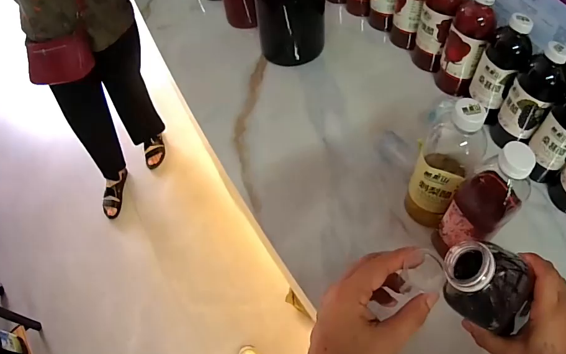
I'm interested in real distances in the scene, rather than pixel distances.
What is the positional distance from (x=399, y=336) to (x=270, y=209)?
1.249ft

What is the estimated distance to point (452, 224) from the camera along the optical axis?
18.93 inches

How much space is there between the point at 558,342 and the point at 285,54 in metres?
0.731

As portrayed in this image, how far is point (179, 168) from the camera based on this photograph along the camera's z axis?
1.672 m

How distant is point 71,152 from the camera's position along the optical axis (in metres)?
1.416

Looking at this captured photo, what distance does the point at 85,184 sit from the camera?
1426 millimetres

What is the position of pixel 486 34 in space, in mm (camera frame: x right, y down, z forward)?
(336, -261, 566)

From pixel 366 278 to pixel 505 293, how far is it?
14.1 cm

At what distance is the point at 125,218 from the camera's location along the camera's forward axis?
1593 millimetres

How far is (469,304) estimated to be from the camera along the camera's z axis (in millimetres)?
284

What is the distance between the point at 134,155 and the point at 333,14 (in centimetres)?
114.1

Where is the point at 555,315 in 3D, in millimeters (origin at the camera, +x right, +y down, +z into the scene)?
(235, 118, 255)

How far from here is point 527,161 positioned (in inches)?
13.60

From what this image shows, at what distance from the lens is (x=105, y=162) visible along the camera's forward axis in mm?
1559

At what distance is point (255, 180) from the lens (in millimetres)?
666

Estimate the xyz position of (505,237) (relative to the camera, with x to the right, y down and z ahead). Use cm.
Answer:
(38.3, 10.0, 57.7)
